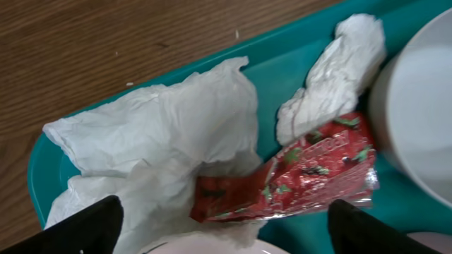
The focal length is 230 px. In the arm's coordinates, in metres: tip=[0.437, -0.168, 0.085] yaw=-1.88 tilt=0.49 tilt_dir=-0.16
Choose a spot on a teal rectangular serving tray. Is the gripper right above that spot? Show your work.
Teal rectangular serving tray: pixel (283, 51)
Going straight down, the gripper lands at: (232, 179)
Offset right in the image ≈ 0.037 m
Offset up in the image ≈ 0.094 m
Image right, in the arm's axes = (cos(yaw), sin(yaw)) = (cos(-1.88), sin(-1.88)) = (-0.304, -0.953)
Image up, in the arm's axes = (-sin(yaw), cos(yaw)) = (0.953, -0.304)
Move = offset right × image right + offset up × image up = 0.037 × (-0.304, -0.953) + 0.094 × (0.953, -0.304) = (0.078, -0.064) m
Target = tip + move = (0.437, -0.168) + (0.078, -0.064) = (0.515, -0.232) m
Distance to move = √(0.078² + (-0.064)²) = 0.101 m
Lined up (within 0.02 m)? 0.101 ≥ 0.02, so no
